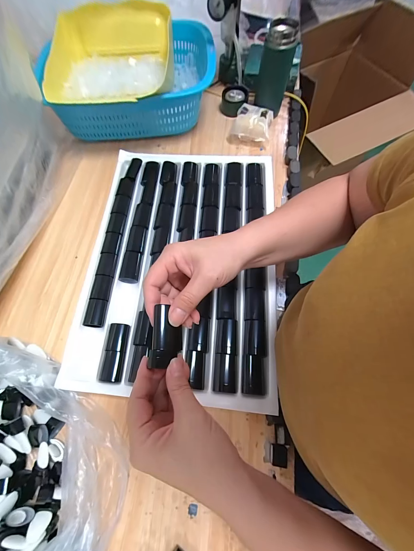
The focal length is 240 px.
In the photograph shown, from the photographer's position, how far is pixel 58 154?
57.4cm

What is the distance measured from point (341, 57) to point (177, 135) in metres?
1.183

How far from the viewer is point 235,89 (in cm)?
64.5

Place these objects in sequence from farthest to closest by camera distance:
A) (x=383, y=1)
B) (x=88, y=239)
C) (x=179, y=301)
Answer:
(x=383, y=1)
(x=88, y=239)
(x=179, y=301)

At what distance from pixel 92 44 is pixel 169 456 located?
0.846m

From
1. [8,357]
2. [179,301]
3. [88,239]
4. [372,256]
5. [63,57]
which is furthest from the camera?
[63,57]

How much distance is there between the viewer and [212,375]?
0.360 meters

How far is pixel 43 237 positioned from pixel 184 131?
16.00 inches

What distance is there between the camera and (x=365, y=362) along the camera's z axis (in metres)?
0.172

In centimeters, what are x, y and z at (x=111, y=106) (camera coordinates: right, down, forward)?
(-19.6, -33.2, 51.3)

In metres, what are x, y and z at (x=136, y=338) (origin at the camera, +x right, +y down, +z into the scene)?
(-0.121, 0.108, 0.384)

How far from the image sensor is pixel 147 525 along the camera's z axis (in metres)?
0.281

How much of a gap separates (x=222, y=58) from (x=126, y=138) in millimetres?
324

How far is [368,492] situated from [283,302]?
305 mm

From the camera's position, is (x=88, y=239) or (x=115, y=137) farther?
(x=115, y=137)

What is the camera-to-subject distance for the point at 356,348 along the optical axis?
18.0 cm

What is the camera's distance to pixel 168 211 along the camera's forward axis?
0.500m

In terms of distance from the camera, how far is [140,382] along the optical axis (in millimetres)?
210

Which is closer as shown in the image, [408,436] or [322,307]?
[408,436]

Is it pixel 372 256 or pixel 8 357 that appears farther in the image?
pixel 8 357

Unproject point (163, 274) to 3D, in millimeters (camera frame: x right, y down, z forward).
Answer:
(-47, 1, 250)

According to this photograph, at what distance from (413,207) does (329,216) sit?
132 mm

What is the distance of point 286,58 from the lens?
0.545 metres
